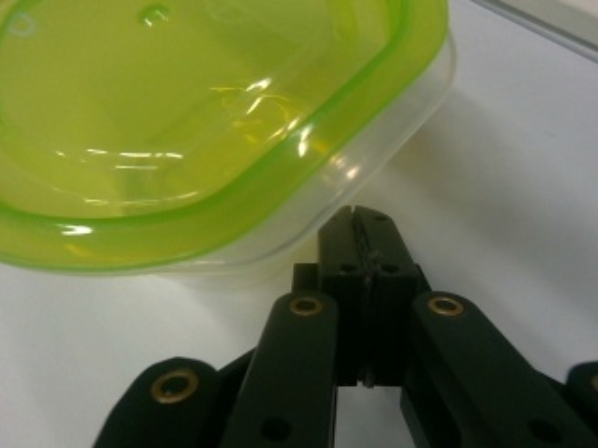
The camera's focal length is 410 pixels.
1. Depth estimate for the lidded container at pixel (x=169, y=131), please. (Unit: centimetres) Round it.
13
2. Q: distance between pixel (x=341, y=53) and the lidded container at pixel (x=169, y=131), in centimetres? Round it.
6
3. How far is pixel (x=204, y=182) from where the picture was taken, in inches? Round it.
4
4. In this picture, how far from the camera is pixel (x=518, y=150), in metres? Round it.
0.12
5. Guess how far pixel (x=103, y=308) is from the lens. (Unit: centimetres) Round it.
12
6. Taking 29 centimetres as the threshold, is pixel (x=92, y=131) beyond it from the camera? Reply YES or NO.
NO.
